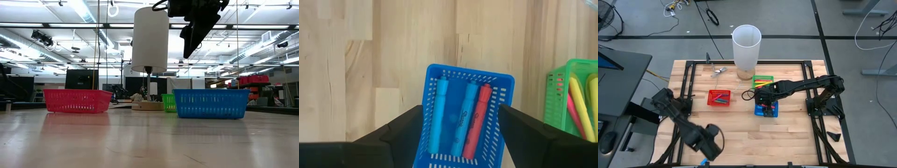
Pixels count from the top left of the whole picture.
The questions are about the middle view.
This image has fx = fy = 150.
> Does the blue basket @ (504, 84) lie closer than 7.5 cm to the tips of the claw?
No.
